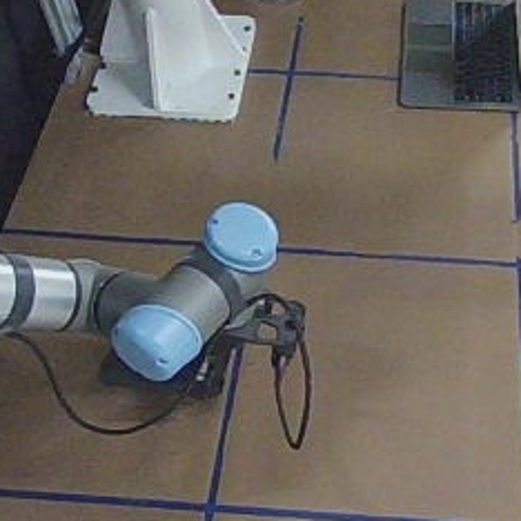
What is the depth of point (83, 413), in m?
1.101
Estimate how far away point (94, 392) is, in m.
1.118
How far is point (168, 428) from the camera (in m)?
1.082
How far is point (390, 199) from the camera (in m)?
1.311
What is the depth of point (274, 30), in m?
1.557
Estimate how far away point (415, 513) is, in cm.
102.0
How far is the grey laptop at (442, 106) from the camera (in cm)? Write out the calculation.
True size ≈ 14.5 cm
Opposite edges: (401, 105), (484, 107)
Apparent size = √((484 - 401)² + (107 - 105)²) = 83 px
Focal length ≈ 820 px
Distance = focal length × true size / apparent size = 820 × 14.5 / 83 = 143.3 cm
